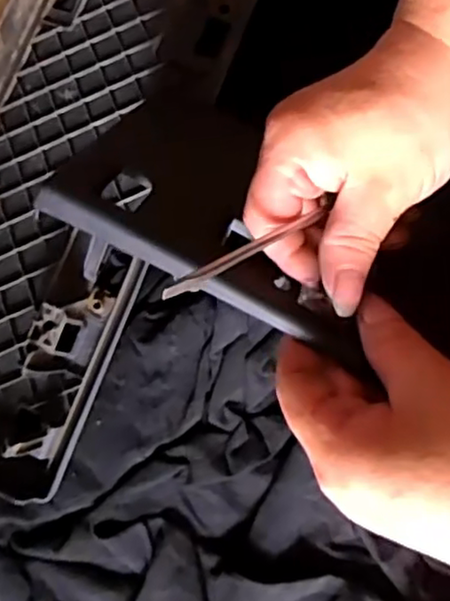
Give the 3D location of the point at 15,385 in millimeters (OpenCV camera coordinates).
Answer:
(-138, 52, 446)

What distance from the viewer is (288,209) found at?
0.28 metres

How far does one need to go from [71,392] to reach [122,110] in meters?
0.19

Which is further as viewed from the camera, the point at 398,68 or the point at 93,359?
the point at 93,359

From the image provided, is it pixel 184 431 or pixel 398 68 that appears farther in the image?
pixel 184 431

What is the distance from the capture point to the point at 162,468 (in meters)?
0.44

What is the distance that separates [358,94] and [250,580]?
1.024 feet

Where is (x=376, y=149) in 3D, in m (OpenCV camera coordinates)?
(0.061, -0.061, 0.258)

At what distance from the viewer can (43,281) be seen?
1.453ft

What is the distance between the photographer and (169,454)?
43.9cm

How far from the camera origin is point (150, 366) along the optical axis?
16.70 inches

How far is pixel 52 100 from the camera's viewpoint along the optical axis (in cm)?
44.4

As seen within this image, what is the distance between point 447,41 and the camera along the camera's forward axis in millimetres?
252

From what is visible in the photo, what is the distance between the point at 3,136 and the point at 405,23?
0.977 ft

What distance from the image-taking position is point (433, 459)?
0.23 meters

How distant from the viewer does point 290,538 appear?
0.45m

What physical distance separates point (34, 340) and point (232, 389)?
12.8 centimetres

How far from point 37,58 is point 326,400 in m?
0.33

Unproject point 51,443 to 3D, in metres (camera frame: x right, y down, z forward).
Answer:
(-0.108, 0.084, 0.427)

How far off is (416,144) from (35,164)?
0.928ft

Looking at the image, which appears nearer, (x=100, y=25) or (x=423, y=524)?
(x=423, y=524)
